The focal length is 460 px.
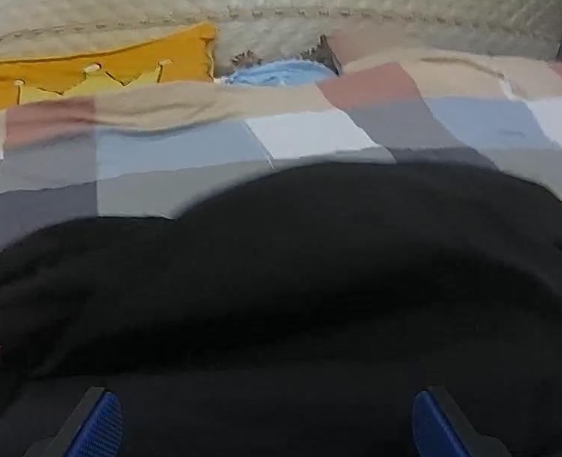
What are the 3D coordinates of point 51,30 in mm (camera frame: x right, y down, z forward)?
(-563, -505, 978)

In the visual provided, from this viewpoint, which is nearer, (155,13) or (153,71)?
(153,71)

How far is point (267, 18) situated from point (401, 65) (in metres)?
0.367

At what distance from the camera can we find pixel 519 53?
3.915ft

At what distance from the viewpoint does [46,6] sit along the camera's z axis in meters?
0.944

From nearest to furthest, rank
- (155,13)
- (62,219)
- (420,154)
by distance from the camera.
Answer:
1. (62,219)
2. (420,154)
3. (155,13)

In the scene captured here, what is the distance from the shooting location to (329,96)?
0.900m

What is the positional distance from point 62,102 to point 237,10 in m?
0.508

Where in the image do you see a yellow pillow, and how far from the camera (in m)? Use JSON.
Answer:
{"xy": [80, 81], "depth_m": 0.840}

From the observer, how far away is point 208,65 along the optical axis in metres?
0.961

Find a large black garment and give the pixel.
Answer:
(314, 315)

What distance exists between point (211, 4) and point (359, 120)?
20.09 inches

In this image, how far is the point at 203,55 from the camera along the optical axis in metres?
0.959

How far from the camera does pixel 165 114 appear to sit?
0.793 metres

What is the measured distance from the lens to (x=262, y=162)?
2.306 ft

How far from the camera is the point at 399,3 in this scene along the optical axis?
108.9 cm

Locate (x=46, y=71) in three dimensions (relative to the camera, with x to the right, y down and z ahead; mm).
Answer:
(-511, -355, 886)

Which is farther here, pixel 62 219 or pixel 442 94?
pixel 442 94

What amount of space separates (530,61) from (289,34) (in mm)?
614
